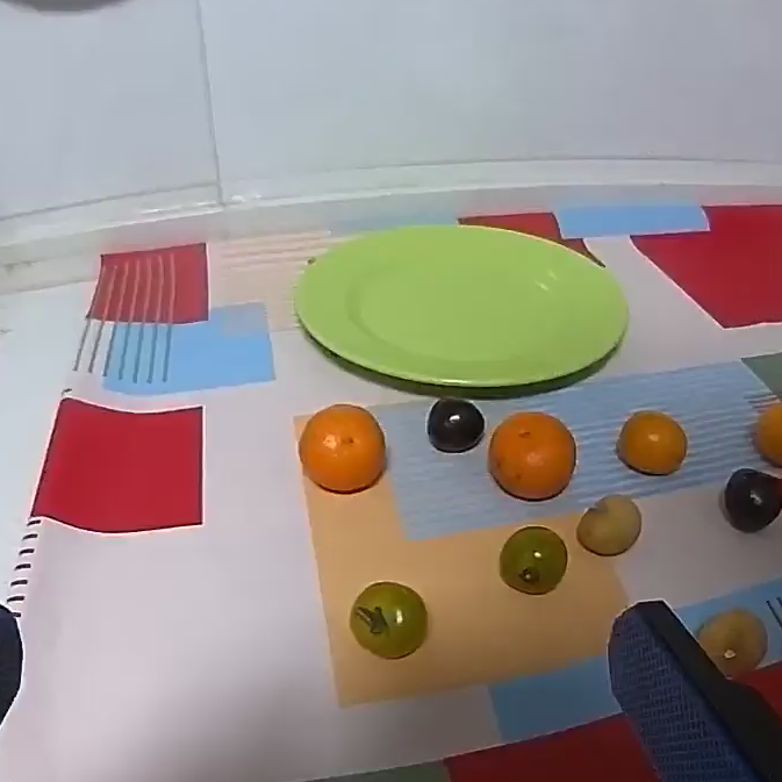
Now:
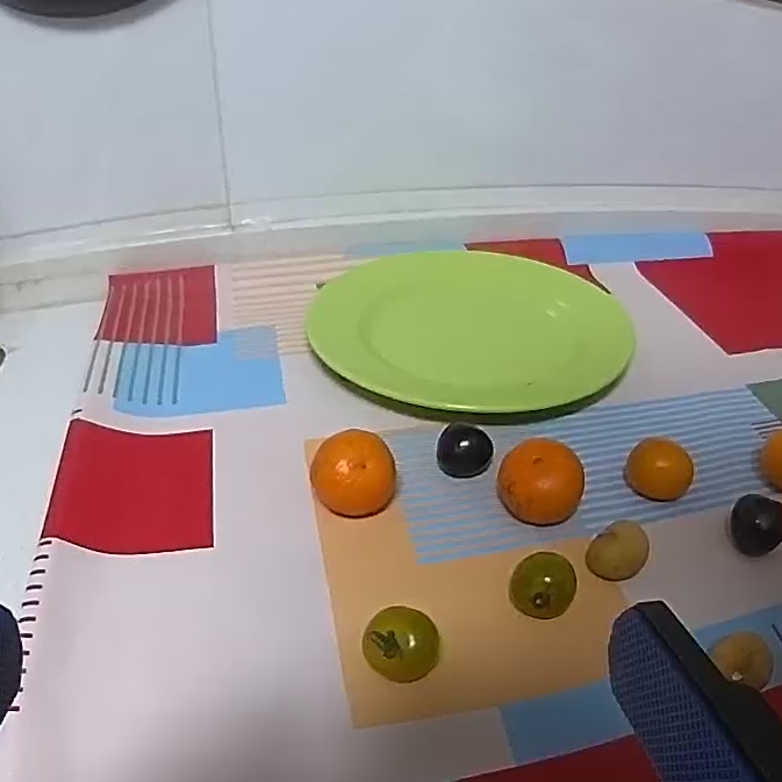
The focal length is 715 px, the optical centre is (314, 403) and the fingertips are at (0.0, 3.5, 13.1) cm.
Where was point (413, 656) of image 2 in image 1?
[400, 632]
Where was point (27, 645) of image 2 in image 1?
[23, 637]
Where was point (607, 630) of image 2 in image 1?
[605, 627]
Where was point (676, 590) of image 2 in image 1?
[670, 570]
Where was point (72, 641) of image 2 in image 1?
[61, 623]
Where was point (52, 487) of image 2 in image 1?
[42, 467]
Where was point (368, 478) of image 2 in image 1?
[356, 452]
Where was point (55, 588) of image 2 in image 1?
[43, 568]
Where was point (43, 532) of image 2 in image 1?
[32, 512]
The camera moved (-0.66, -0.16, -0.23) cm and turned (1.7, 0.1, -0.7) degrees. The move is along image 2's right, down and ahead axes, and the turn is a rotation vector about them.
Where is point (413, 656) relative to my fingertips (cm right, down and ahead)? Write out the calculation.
Match in image 1: (400, 632)
Lens distortion: too large to triangulate
Estimated depth ~ 24.9 cm
Right of the camera ~ 3.6 cm
Down from the camera ~ 9.3 cm
Offset = (right, down, depth) - fingertips = (3.6, 9.3, 24.9) - (0.0, 3.5, 13.1) = (3.6, 5.8, 11.8) cm
Would closing now pinch that exact spot? no
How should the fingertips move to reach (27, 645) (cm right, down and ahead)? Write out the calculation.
Match in image 1: (23, 637)
Lens distortion: too large to triangulate
Estimated depth ~ 26.3 cm
Right of the camera ~ -11.7 cm
Down from the camera ~ 9.9 cm
Offset = (right, down, depth) - fingertips = (-11.7, 9.9, 26.3) - (0.0, 3.5, 13.1) = (-11.7, 6.4, 13.2) cm
Would closing now pinch that exact spot? no
